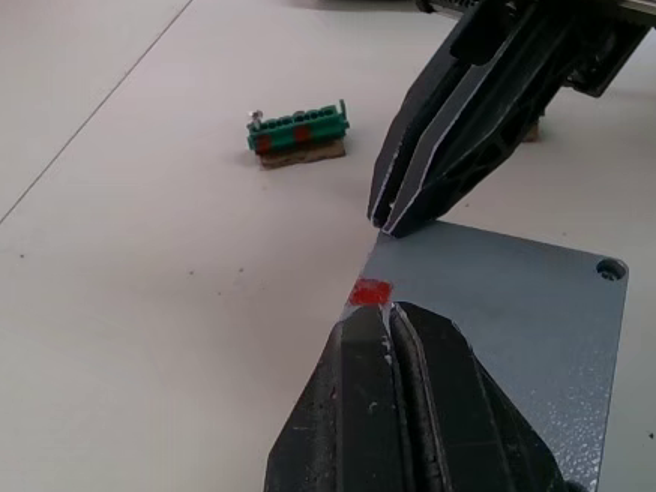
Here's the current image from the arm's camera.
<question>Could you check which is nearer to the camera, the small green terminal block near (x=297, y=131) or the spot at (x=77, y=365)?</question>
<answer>It's the spot at (x=77, y=365).</answer>
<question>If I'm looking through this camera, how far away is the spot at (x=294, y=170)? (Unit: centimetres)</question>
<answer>The spot at (x=294, y=170) sits about 27.4 centimetres away.</answer>
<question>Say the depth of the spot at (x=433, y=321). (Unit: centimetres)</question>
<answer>8.0 centimetres from the camera.</answer>
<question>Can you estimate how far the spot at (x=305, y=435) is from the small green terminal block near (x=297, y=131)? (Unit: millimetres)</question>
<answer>That's roughly 220 millimetres.</answer>
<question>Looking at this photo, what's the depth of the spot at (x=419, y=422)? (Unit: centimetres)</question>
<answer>Its depth is about 6.6 centimetres.</answer>
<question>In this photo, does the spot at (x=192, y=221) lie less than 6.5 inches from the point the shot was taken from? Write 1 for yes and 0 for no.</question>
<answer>0</answer>
